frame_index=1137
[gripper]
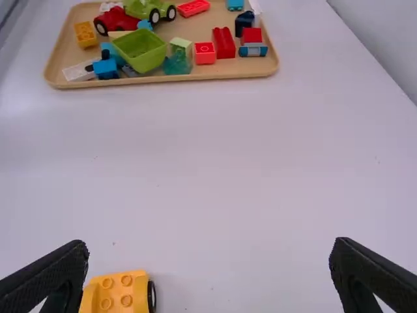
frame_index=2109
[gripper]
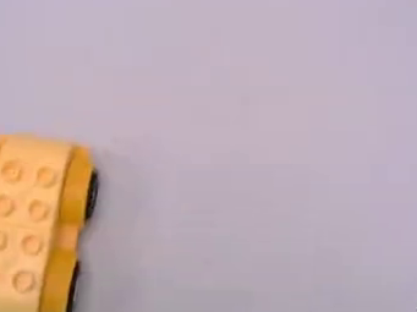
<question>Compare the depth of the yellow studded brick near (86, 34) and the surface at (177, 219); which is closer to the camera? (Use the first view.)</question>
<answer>surface at (177, 219)</answer>
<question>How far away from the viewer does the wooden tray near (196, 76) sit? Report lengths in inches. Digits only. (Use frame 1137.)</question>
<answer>15.8</answer>
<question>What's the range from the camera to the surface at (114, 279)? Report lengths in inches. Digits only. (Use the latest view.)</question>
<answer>10.0</answer>
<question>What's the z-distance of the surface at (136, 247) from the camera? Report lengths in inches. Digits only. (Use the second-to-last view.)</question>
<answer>10.2</answer>
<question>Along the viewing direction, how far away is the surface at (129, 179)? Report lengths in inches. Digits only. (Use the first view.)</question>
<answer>12.0</answer>
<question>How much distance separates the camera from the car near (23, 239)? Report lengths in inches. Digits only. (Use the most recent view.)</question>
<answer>8.4</answer>
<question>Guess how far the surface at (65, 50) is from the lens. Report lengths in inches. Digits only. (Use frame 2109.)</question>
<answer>11.4</answer>
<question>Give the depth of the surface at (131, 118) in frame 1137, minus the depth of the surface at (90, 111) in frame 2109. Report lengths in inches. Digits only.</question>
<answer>3.2</answer>
